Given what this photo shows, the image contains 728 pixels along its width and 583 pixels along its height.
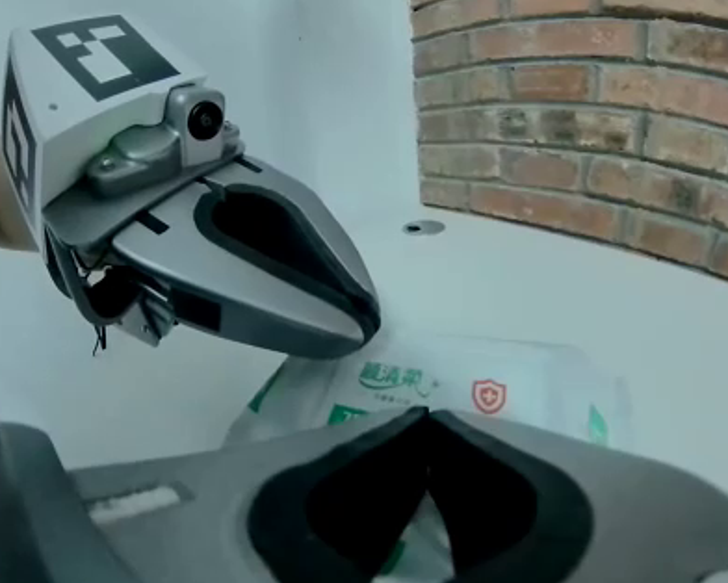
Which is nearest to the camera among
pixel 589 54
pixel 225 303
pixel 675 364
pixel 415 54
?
pixel 225 303

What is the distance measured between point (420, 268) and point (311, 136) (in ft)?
0.856

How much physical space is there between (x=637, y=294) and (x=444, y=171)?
36.2 cm

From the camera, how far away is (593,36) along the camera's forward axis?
0.185 metres

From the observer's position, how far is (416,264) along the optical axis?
1.113 ft

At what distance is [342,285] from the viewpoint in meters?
0.125

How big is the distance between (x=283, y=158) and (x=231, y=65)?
7.40 inches

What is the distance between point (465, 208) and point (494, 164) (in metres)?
0.100

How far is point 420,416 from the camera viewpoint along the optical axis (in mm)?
106

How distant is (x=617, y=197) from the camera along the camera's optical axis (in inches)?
10.08

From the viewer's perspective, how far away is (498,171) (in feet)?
1.235

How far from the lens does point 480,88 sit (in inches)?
13.16

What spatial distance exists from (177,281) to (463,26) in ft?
1.597

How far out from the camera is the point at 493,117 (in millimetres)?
343

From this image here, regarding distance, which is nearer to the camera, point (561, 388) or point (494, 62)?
point (561, 388)

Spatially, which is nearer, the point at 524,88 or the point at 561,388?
the point at 561,388

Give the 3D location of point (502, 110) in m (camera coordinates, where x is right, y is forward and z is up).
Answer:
(0.190, 0.326, 0.265)

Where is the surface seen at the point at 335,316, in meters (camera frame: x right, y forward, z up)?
(-0.012, 0.114, -0.010)

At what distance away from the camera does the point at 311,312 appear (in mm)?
110

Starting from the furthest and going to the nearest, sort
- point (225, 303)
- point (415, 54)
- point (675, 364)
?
point (415, 54) > point (675, 364) > point (225, 303)

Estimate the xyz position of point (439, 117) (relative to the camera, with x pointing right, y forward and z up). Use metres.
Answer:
(0.117, 0.412, 0.295)

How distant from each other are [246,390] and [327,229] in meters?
0.151

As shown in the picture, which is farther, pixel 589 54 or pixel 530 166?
pixel 530 166
